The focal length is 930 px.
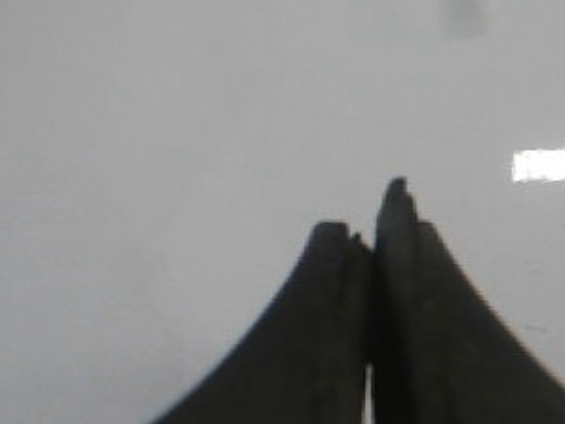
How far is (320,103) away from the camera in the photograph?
378 millimetres

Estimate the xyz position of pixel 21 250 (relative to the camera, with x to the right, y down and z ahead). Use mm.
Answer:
(-104, 14, 398)

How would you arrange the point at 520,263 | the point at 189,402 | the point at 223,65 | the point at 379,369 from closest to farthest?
1. the point at 189,402
2. the point at 379,369
3. the point at 520,263
4. the point at 223,65

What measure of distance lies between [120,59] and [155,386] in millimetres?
132

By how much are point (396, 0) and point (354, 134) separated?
0.190 feet

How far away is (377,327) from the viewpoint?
0.379 feet

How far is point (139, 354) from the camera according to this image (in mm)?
386

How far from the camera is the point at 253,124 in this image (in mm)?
383

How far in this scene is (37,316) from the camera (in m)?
0.395

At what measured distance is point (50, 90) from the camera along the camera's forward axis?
0.400 meters

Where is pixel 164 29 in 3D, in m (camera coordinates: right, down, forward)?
(-0.050, -0.076, 0.392)

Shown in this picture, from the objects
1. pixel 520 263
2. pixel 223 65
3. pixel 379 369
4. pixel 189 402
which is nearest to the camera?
pixel 189 402

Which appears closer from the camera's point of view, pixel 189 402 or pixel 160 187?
pixel 189 402

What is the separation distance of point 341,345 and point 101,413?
31.1 centimetres

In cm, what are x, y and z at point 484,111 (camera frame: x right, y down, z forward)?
(8.0, -4.0, 36.6)

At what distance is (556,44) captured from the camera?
36.2 cm

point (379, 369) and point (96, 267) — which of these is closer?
point (379, 369)

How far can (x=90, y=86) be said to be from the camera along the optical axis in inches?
15.61

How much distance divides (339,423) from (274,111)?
0.308 metres

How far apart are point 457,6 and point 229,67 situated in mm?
98

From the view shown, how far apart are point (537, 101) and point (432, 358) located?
293mm

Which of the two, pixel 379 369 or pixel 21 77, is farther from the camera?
pixel 21 77

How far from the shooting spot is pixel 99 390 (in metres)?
0.389
